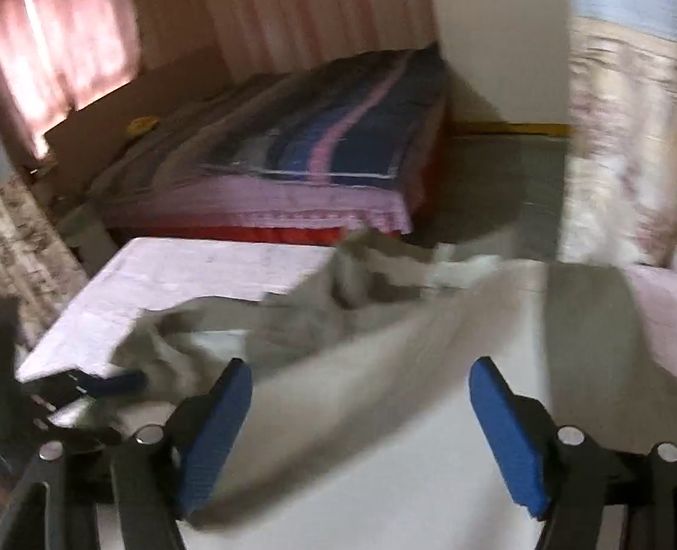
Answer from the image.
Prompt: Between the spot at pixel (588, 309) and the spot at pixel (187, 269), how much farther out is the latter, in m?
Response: 0.33 meters.

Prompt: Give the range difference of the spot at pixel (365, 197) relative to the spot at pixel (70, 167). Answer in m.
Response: -0.74 meters.

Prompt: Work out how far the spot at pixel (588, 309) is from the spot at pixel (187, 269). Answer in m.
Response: 0.51 meters.

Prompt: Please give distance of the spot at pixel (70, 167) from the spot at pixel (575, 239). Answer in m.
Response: 2.79 meters.

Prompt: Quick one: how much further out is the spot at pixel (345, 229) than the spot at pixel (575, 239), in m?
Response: 1.01 meters.

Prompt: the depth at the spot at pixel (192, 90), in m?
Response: 2.89 meters.

